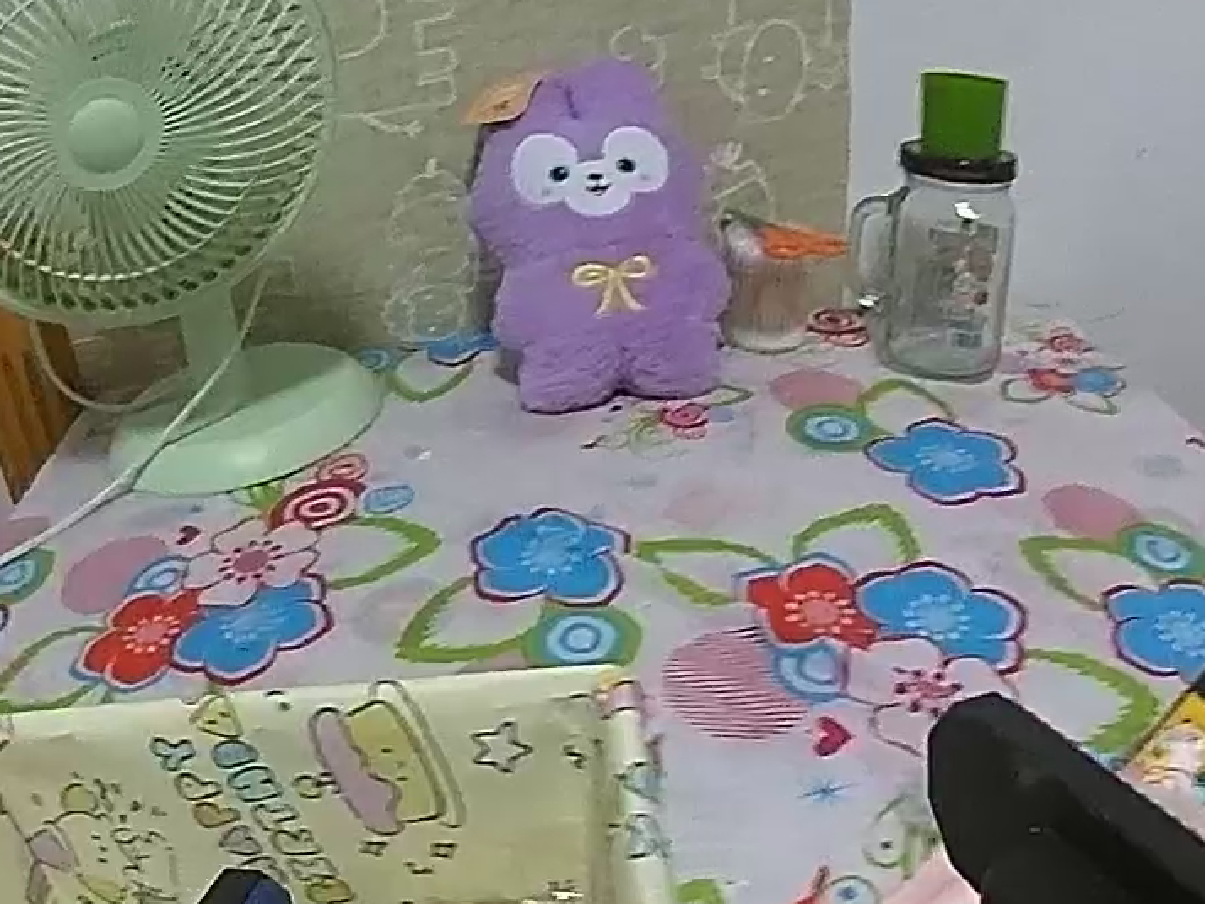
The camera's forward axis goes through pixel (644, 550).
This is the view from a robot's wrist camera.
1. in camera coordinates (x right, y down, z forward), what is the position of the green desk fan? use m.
[-0.237, -0.226, 0.371]
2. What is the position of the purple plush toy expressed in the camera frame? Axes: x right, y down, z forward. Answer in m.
[-0.041, -0.229, 0.563]
